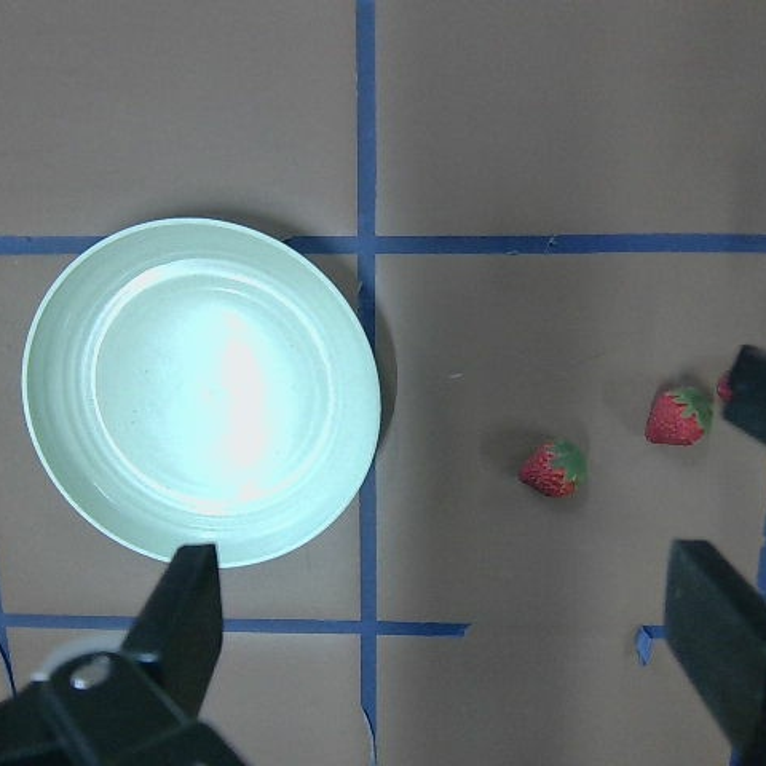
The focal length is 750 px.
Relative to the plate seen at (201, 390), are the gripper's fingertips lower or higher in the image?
lower
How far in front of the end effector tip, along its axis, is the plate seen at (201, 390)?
10.3 in
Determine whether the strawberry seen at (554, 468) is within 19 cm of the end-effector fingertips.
no
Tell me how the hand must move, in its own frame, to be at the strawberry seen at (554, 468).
right by 2.9 in, down by 2.4 in, forward by 9.6 in
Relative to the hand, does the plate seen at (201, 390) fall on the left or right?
left
